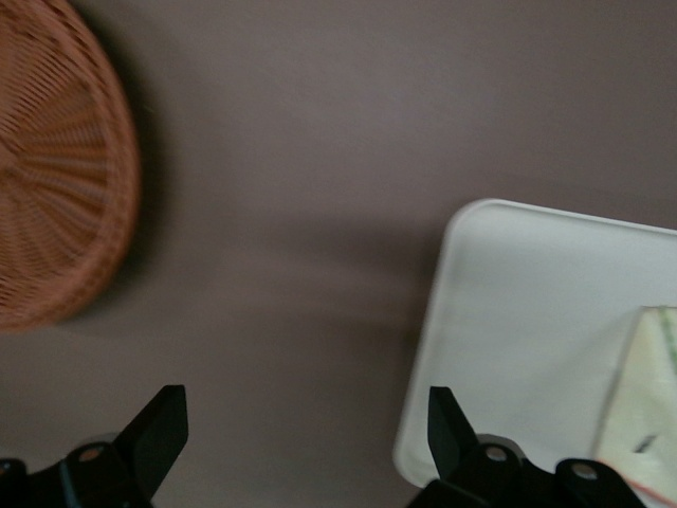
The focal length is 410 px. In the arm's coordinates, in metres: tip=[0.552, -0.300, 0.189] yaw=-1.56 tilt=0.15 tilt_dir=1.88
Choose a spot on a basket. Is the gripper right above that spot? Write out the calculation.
Basket: pixel (53, 170)
Spot straight below the gripper: (357, 275)
Gap right in the picture ≈ -0.256 m
Gap up in the picture ≈ 0.090 m
Picture right, in the arm's axes = (cos(yaw), sin(yaw)) = (cos(-1.56), sin(-1.56)) = (0.011, -1.000)
Picture up, in the arm's axes = (-sin(yaw), cos(yaw)) = (1.000, 0.011)
Move = gap right × picture right + gap up × picture up = -0.256 × (0.011, -1.000) + 0.090 × (1.000, 0.011) = (0.087, 0.257) m
New position = tip + move = (0.552, -0.300) + (0.087, 0.257) = (0.639, -0.043) m
Distance to move = √(0.087² + 0.257²) = 0.271 m
Lined up (within 0.02 m)? 0.271 ≥ 0.02, so no
